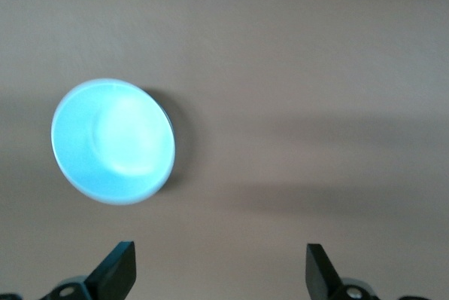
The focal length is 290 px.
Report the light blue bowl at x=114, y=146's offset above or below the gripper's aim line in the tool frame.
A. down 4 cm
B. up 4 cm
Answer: B
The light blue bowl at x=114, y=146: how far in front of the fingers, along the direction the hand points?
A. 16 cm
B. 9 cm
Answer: A
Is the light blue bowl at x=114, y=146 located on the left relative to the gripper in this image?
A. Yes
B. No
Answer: A
